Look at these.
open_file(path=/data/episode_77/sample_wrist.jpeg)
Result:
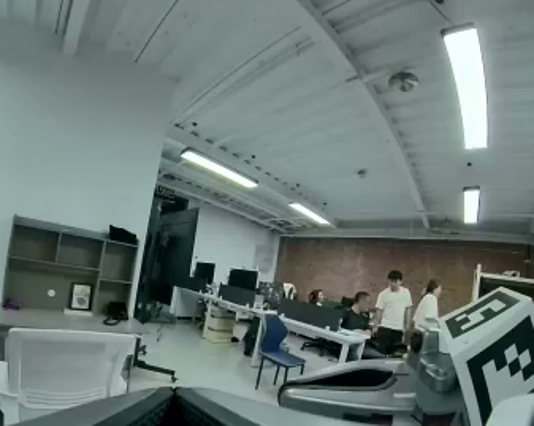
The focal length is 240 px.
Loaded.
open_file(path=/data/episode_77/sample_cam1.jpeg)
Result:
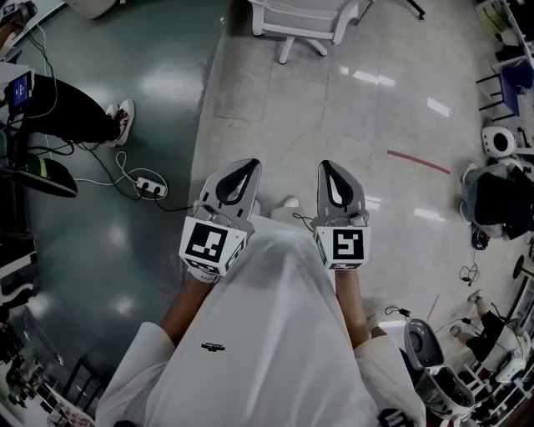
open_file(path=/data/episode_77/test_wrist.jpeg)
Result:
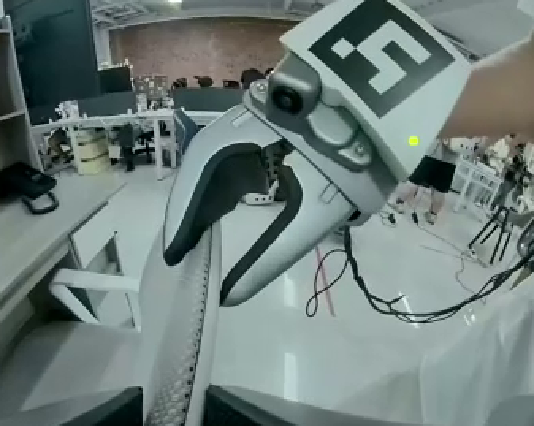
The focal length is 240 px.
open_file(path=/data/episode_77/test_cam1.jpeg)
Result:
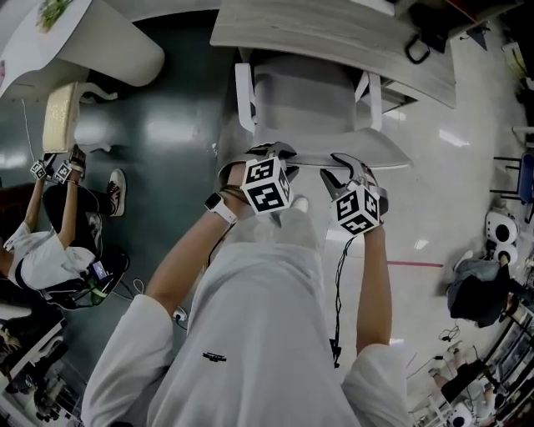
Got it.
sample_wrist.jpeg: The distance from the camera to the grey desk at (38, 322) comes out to seventy-eight centimetres.
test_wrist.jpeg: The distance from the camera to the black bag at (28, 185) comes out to fifty-one centimetres.
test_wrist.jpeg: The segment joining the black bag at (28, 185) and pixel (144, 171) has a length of two hundred fifty-two centimetres.
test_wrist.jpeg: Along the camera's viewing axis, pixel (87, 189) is sixty-two centimetres out.
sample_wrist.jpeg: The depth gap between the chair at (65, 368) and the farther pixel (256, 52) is one hundred thirty-eight centimetres.
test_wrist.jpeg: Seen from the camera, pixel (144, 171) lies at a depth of two hundred eighty-five centimetres.
